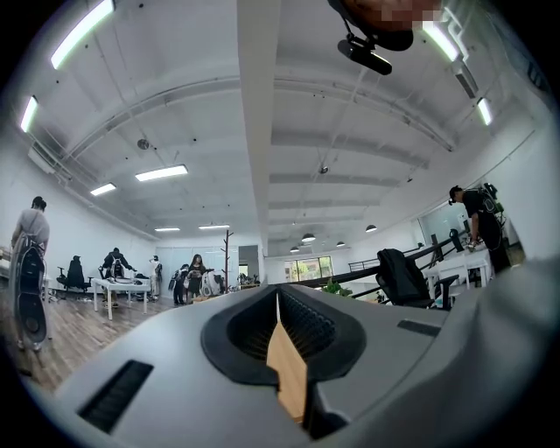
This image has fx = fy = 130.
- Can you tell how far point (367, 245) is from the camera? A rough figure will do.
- Point (367, 245) sits about 6.2 metres away.
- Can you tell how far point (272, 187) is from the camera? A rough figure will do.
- Point (272, 187) sits about 4.0 metres away.
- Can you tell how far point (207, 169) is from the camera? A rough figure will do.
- Point (207, 169) sits about 2.9 metres away.
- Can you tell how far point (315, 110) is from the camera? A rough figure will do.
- Point (315, 110) sits about 1.9 metres away.
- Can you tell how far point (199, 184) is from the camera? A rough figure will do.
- Point (199, 184) sits about 3.3 metres away.
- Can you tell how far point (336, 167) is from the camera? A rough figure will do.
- Point (336, 167) sits about 3.4 metres away.
